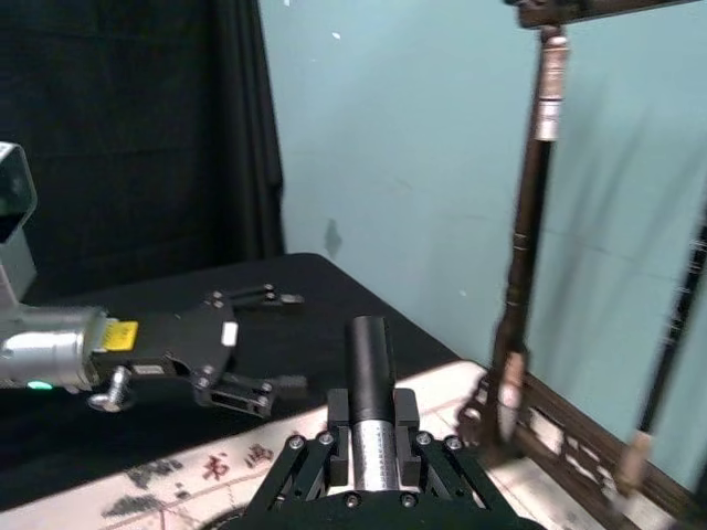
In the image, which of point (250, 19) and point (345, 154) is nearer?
point (345, 154)

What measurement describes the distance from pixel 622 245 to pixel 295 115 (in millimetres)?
642

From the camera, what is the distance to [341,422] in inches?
5.98

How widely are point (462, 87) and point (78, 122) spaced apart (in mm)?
690

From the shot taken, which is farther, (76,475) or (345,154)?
(345,154)

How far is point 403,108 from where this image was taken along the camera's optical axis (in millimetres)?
535

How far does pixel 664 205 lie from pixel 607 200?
0.041m

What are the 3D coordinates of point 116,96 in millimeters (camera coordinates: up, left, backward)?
(311, 432, -795)

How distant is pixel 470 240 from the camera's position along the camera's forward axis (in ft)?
1.567

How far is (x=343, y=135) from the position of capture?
680 millimetres

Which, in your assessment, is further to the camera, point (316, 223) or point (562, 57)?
point (316, 223)

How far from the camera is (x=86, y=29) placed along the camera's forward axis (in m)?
0.740

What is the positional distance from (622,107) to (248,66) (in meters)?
0.723

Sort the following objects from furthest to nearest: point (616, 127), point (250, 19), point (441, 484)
point (250, 19) > point (616, 127) > point (441, 484)

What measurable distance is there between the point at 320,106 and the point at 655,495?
26.21 inches

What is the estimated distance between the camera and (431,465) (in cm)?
13.6

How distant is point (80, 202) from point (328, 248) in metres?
0.477

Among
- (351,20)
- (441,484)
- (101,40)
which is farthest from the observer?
(101,40)

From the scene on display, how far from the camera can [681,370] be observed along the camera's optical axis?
309 millimetres

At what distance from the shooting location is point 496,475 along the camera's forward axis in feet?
1.159

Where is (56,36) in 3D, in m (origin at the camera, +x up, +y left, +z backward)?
(0.382, 0.492, -0.722)

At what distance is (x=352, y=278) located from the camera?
732 millimetres

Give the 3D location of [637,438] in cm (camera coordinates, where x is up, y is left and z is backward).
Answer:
(-8.8, -14.4, -21.7)
